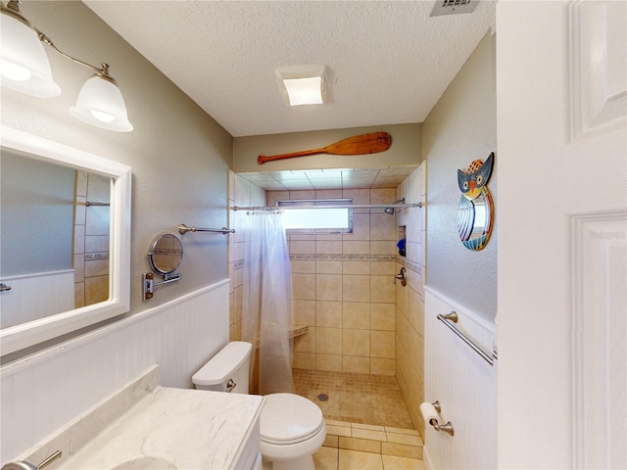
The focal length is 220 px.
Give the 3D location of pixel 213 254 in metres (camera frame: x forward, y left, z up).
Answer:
(1.50, 0.69, -0.13)

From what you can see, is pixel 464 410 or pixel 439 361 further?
pixel 439 361

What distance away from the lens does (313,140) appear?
166 centimetres

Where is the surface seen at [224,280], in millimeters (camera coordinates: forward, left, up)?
(1619, 659, -339)

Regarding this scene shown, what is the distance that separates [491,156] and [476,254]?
39cm

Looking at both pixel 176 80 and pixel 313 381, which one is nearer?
pixel 176 80

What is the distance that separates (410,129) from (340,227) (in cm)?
118

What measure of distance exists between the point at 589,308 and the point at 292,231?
232 cm

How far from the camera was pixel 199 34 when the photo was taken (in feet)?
2.88

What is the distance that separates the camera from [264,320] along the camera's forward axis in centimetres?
183

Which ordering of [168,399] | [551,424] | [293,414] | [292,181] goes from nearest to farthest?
1. [551,424]
2. [168,399]
3. [293,414]
4. [292,181]

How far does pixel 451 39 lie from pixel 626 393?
1.19 meters

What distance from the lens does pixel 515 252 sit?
38 centimetres

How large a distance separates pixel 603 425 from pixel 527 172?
0.34m

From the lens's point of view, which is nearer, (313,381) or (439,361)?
(439,361)

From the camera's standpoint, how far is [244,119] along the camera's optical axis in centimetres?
151

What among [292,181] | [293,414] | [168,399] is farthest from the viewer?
[292,181]

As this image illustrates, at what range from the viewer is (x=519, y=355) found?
0.37m

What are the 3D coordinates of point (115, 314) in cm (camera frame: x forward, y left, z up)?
(84, 76, -31)

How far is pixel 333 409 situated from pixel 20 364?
80.5 inches

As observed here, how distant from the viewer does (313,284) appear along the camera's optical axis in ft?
8.14

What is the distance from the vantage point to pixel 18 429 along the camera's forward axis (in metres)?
0.60

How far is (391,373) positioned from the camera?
2314mm
